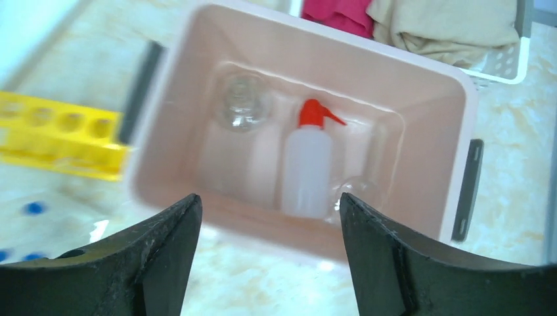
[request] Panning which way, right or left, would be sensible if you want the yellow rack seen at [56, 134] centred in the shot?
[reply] Left.
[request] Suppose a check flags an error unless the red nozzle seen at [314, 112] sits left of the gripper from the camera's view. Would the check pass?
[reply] No.
